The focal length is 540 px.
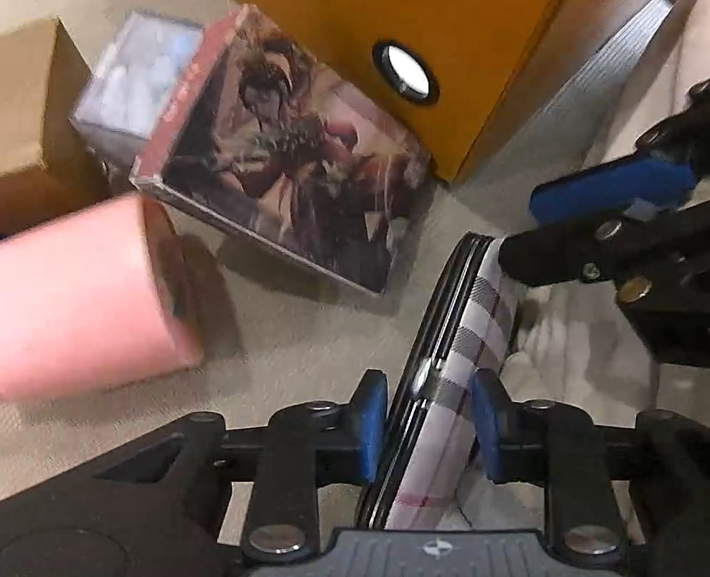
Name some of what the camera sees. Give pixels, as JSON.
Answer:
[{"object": "picture box", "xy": [291, 165]}, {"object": "plaid case", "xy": [460, 351]}]

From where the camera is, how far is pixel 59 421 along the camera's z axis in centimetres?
16.7

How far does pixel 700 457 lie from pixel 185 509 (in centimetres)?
8.4

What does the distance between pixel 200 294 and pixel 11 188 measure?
77 mm

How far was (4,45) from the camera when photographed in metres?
0.145

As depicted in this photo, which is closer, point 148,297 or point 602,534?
point 602,534

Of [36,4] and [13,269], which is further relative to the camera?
[36,4]

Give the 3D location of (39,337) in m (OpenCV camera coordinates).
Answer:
(-0.093, 0.015, 0.138)

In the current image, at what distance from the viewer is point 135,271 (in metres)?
0.141

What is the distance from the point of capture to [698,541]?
0.052 metres

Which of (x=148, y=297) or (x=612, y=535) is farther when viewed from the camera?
(x=148, y=297)

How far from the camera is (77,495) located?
2.74 inches

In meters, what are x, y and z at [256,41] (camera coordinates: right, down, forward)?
(-0.030, -0.070, 0.142)

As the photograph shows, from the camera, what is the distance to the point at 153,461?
0.086 m

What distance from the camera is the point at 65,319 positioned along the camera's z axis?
13.8 centimetres

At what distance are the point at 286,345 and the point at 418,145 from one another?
3.34 inches

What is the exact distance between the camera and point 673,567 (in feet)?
0.163

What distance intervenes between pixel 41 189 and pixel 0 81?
0.042 meters
